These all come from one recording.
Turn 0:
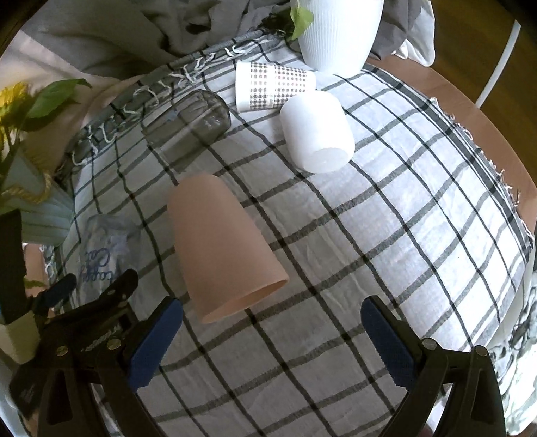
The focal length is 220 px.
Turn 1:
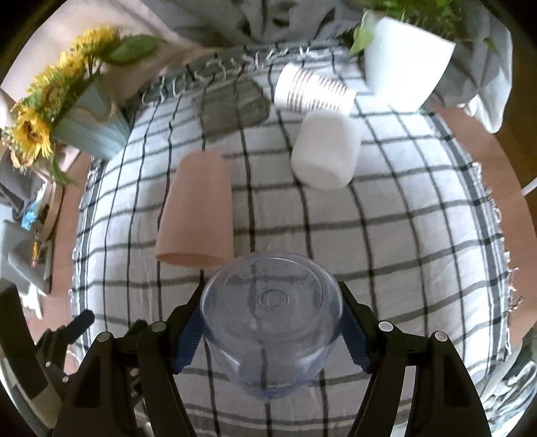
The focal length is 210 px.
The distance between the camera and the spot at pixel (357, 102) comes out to 25.6 cm.
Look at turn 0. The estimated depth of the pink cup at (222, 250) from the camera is 13.8 cm.
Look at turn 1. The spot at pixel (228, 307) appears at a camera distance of 9.0 cm.
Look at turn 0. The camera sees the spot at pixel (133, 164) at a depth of 26.7 cm.
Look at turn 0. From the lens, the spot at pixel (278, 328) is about 17.4 cm away.
